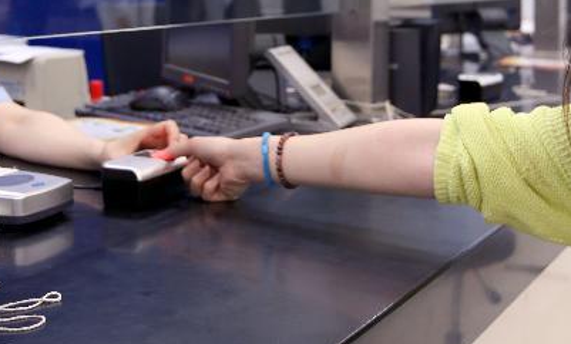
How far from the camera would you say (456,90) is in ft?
8.34

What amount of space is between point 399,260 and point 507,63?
2608 mm

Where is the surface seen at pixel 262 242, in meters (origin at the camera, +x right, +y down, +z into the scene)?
(-0.03, 0.08, 1.13)

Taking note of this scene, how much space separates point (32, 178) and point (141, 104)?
0.73m

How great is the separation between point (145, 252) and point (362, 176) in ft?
1.06

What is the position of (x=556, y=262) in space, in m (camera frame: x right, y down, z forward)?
(0.44, 0.14, 1.73)

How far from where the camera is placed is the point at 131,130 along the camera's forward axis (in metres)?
1.64

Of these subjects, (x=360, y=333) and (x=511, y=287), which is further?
(x=511, y=287)

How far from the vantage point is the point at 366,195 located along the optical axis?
54.9 inches

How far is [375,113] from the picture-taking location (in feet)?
7.02

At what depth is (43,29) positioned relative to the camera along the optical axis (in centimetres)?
168

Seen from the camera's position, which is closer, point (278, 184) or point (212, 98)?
point (278, 184)

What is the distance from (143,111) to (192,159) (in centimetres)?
58

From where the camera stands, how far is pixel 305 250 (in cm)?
111

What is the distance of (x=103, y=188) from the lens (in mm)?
1287

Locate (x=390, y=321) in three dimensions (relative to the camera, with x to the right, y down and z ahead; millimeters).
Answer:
(94, 135, 950)

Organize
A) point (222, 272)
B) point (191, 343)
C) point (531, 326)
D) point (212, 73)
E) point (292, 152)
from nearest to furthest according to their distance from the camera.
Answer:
point (191, 343), point (222, 272), point (292, 152), point (531, 326), point (212, 73)

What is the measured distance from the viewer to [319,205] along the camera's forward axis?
4.35ft

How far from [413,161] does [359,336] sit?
1.28 ft

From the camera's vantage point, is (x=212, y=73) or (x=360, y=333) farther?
(x=212, y=73)

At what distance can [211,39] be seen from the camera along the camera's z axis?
2.11 meters

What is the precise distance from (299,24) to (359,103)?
230mm

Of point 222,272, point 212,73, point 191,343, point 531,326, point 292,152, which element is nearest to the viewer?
point 191,343
